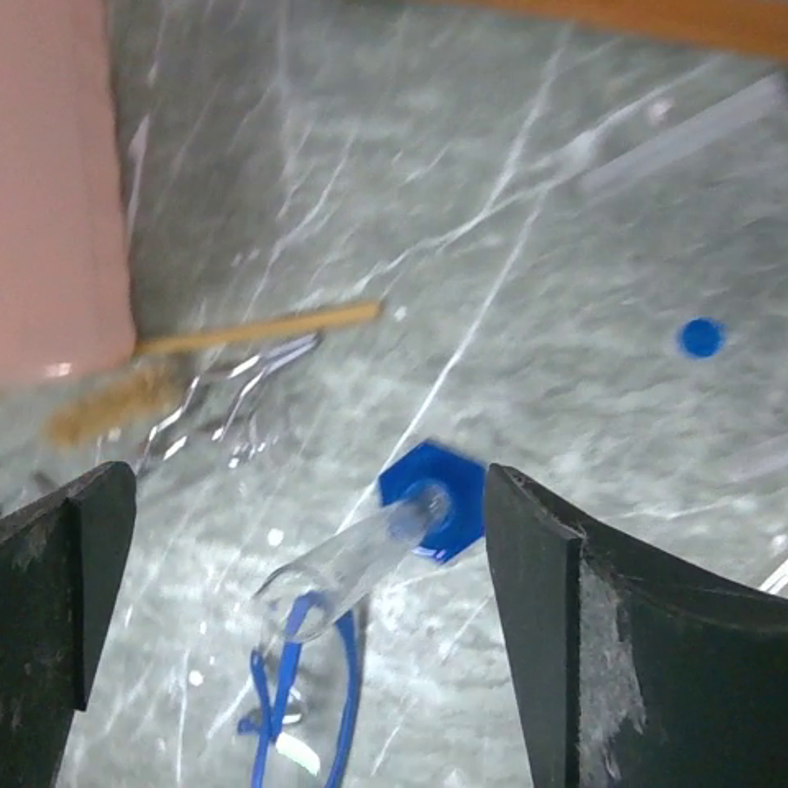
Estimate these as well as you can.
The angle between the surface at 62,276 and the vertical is 8 degrees.
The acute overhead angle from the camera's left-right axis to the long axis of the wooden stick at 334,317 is 8 degrees.
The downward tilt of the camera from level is 74 degrees.
